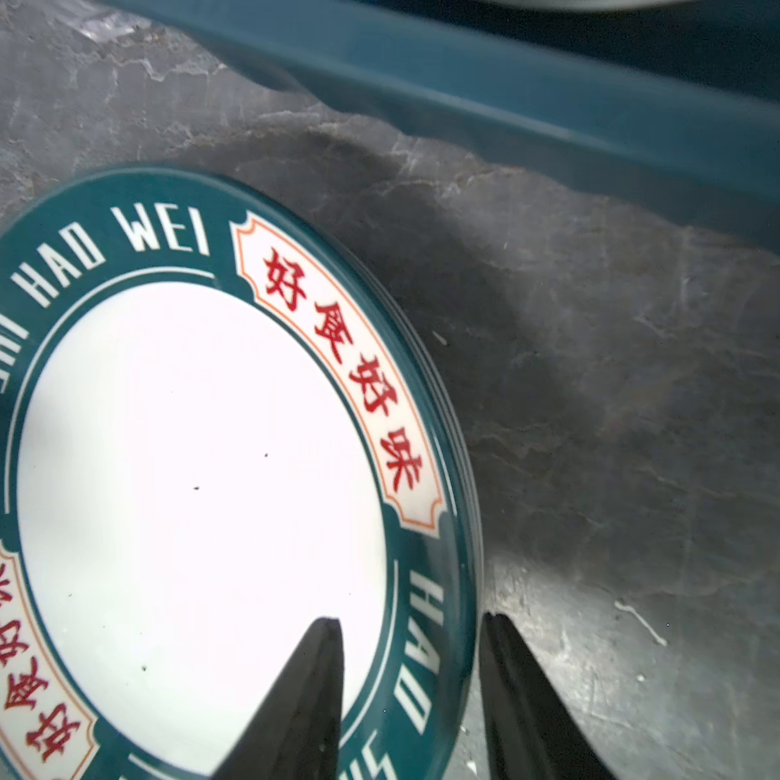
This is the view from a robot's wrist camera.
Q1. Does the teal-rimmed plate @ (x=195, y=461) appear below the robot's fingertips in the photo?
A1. No.

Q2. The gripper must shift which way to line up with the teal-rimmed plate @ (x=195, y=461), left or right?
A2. Left.

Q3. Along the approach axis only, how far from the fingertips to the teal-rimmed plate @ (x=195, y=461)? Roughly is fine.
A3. Roughly 5 centimetres ahead of the tips.

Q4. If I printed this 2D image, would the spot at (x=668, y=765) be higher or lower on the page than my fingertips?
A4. In the 2D image, the spot at (x=668, y=765) appears lower than the fingertips.

